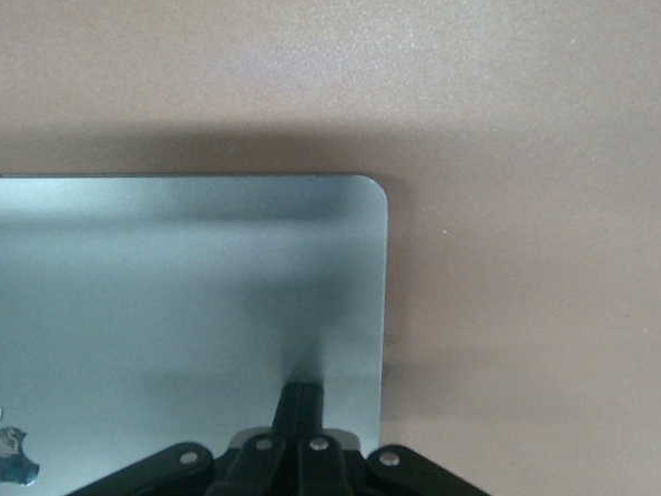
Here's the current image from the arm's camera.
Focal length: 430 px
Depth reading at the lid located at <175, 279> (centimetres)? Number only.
14.7

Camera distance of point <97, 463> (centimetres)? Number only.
17.1

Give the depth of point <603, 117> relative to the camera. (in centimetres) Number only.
14.0

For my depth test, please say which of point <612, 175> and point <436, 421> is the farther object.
point <436, 421>

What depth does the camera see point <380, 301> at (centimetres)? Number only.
14.9

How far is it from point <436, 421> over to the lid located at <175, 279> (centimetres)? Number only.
11.7

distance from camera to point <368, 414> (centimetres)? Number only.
16.4

